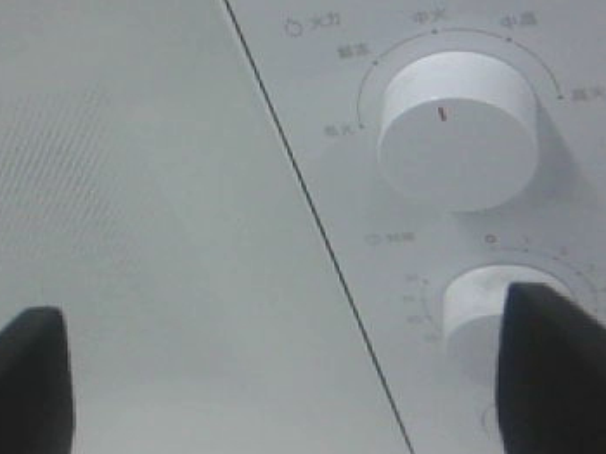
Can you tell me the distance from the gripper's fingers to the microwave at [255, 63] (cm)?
The microwave at [255, 63] is located 11.1 cm from the end effector's fingertips.

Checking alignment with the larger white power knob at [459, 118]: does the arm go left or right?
From the hand's current position, the larger white power knob at [459, 118] is to the right.

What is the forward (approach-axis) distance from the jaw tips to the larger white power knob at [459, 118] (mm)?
The approach depth from the fingertips to the larger white power knob at [459, 118] is about 87 mm.

